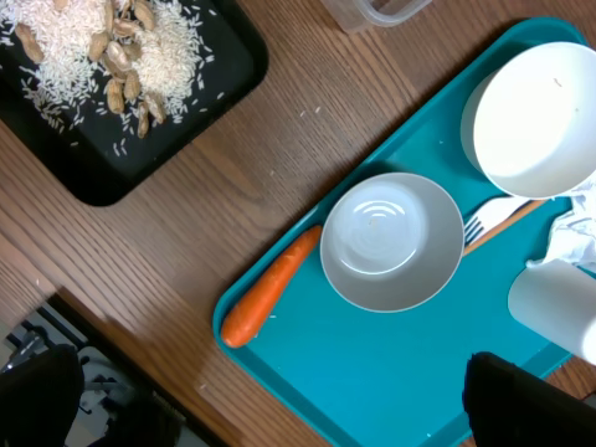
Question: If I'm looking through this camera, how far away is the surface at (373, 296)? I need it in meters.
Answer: 0.374 m.

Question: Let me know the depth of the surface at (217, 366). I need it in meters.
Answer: 0.399 m.

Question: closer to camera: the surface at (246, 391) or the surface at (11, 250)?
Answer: The surface at (11, 250).

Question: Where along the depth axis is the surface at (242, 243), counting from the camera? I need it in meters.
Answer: 0.370 m.

